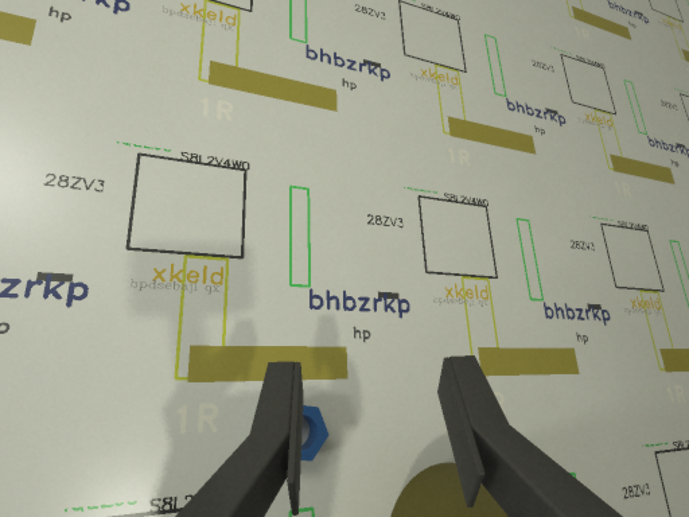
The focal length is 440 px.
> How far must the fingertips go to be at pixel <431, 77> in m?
Approx. 0.303 meters
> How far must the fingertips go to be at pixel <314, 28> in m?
Approx. 0.289 meters
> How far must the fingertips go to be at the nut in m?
Approx. 0.128 meters
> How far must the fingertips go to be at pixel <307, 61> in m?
Approx. 0.262 meters
